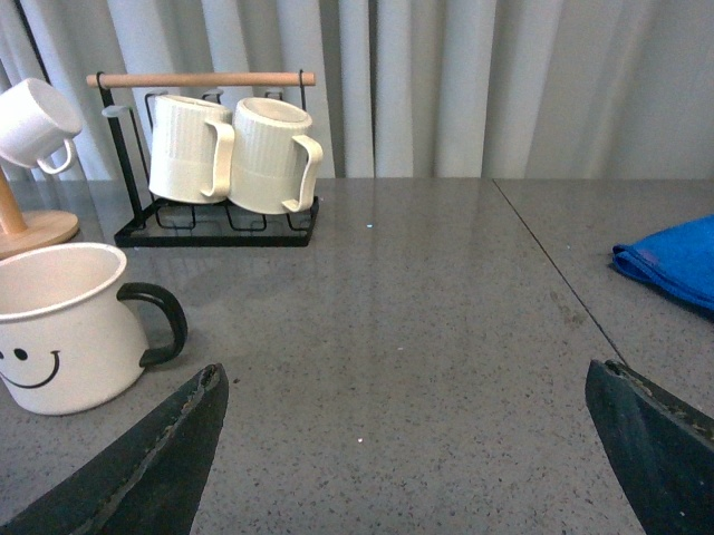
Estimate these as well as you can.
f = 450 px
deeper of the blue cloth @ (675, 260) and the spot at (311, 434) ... the blue cloth @ (675, 260)
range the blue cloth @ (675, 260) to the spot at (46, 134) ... 648 mm
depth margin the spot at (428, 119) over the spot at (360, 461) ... 448 mm
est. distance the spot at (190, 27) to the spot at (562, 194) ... 589 mm
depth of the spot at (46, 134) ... 461 mm
